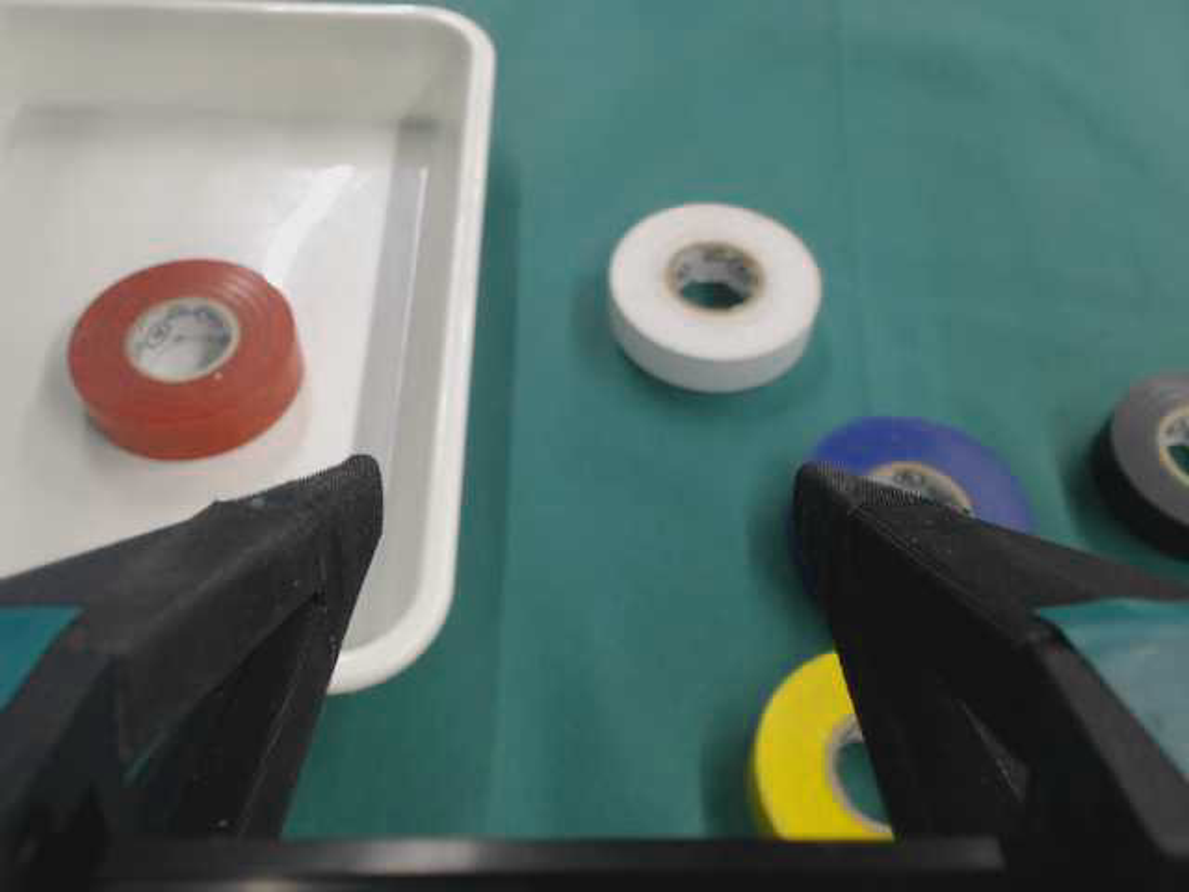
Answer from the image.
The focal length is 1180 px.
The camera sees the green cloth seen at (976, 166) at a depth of 19.4 in.
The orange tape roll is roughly 2.8 in across.
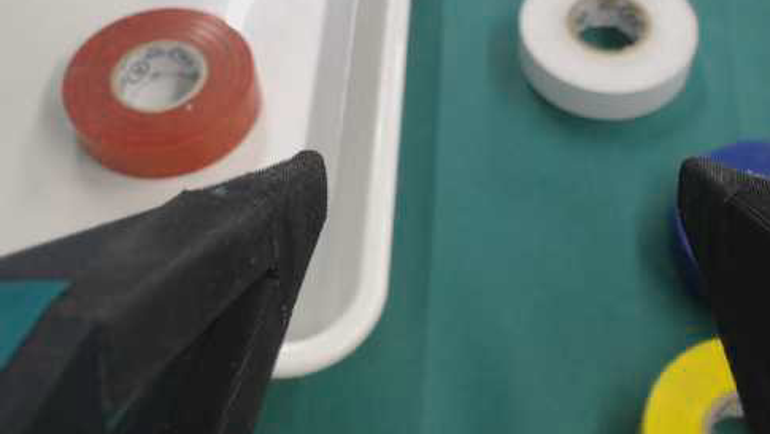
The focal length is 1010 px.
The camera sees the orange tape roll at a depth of 16.5 in.
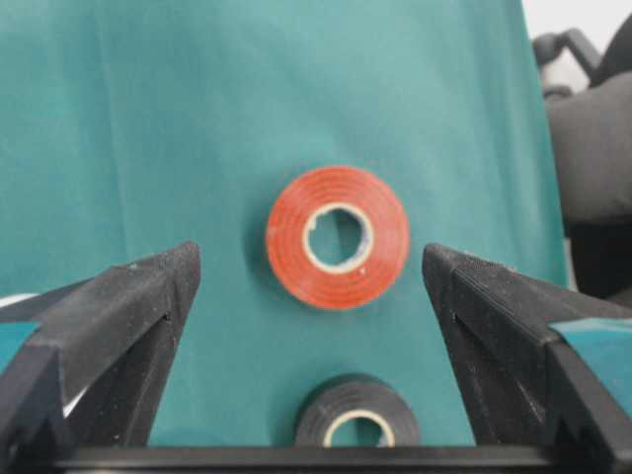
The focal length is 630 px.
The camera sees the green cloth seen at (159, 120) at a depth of 13.3 in.
